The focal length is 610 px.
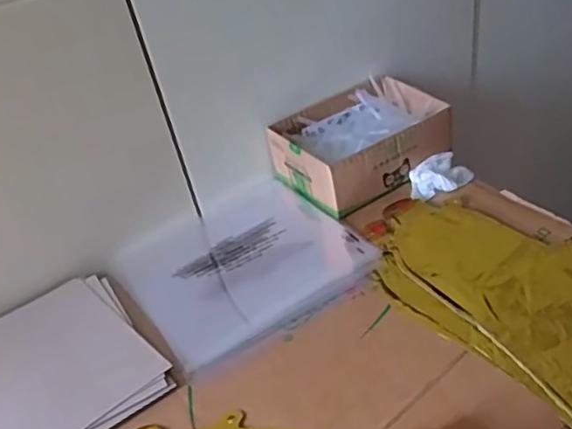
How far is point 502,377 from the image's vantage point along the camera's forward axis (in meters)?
0.478

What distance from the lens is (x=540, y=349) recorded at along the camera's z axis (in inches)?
19.34

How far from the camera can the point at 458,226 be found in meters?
0.623

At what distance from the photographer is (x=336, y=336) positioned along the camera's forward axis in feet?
1.796

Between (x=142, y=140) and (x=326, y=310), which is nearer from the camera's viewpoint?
(x=326, y=310)

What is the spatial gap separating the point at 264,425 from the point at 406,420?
0.372ft

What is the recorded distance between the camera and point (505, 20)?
1.397 meters

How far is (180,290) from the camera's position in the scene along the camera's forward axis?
2.398 feet

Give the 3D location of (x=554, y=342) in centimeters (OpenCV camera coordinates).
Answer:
(23.4, 11.3, 49.3)

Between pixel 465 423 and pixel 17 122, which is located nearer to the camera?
pixel 465 423

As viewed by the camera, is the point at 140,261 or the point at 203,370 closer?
the point at 203,370

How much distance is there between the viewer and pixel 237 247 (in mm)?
665

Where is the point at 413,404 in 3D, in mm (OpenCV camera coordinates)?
(104, 153, 478)

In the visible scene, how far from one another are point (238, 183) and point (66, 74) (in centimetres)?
21.3

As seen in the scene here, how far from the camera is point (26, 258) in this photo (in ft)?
2.172

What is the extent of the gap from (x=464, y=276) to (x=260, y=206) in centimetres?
28.7

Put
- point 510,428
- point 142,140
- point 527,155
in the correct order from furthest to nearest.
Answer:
point 527,155 → point 142,140 → point 510,428

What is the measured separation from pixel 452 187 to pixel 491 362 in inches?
9.69

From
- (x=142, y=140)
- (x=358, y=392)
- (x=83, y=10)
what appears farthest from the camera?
(x=142, y=140)

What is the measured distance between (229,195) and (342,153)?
5.92 inches

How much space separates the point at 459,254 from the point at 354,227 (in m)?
0.124

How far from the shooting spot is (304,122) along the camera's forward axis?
0.738 meters

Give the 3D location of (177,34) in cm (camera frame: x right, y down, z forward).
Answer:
(-11.3, -20.0, 71.5)
